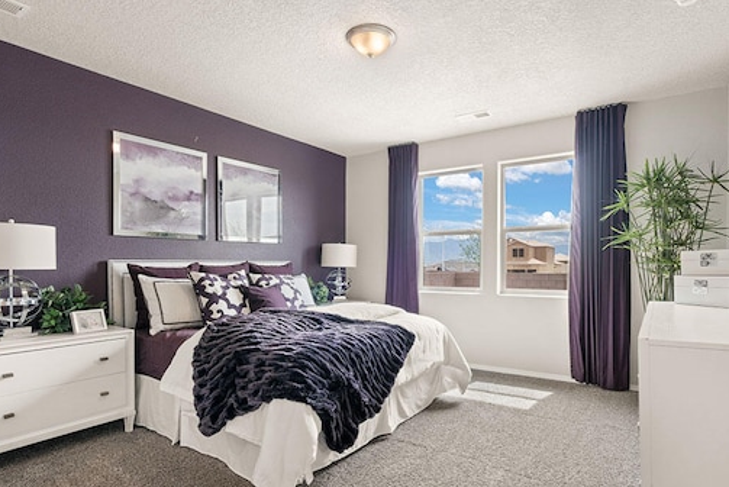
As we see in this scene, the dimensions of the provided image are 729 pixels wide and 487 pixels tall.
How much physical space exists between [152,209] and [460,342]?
3.22 meters

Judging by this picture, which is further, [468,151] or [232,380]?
[468,151]

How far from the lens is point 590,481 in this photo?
7.16 ft

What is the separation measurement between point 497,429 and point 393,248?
265 centimetres

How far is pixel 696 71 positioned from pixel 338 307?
3.14 m

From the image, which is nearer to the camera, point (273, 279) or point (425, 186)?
point (273, 279)

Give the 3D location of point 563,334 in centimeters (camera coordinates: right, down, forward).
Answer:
(188, 86, 419)

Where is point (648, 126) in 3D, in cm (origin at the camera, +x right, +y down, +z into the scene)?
(241, -98, 383)

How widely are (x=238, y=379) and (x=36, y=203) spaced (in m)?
1.94

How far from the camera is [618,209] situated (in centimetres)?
357

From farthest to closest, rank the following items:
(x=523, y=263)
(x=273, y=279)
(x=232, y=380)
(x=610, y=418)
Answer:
(x=523, y=263)
(x=273, y=279)
(x=610, y=418)
(x=232, y=380)

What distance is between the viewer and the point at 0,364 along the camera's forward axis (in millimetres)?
2451

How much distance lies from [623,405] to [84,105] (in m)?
4.55

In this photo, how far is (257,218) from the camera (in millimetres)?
4567

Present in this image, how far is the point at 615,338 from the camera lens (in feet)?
12.5

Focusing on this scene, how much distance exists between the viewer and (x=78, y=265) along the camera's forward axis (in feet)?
10.6

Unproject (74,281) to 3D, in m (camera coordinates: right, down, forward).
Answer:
(-2.01, 0.27, 3.19)

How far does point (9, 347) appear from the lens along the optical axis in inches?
97.6

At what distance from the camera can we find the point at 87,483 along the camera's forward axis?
224cm

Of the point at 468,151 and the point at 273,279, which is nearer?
the point at 273,279

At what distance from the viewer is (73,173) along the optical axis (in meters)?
3.22

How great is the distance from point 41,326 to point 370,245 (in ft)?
11.2

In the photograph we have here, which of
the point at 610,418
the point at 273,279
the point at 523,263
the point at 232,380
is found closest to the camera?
the point at 232,380
